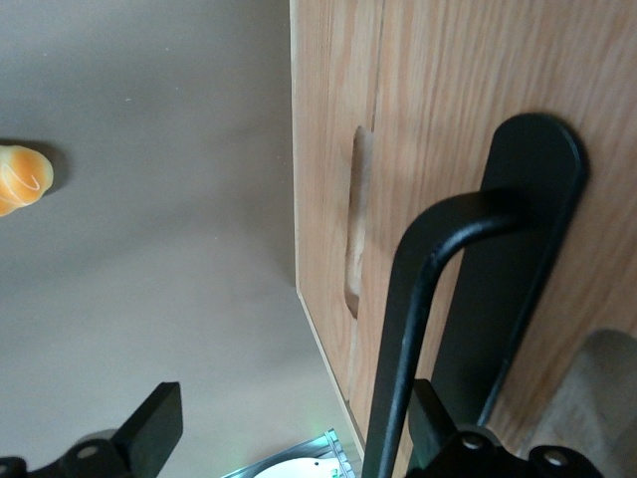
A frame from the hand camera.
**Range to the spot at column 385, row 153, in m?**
It's roughly 0.177 m from the lens.

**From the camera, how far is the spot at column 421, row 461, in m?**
0.127 m or so.

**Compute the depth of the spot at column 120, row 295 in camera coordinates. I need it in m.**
Close to 0.372 m.

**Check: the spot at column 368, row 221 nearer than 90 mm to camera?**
no

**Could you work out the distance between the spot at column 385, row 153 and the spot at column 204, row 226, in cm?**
Close to 23.2 cm.

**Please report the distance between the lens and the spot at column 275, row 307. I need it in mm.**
440 mm or so.

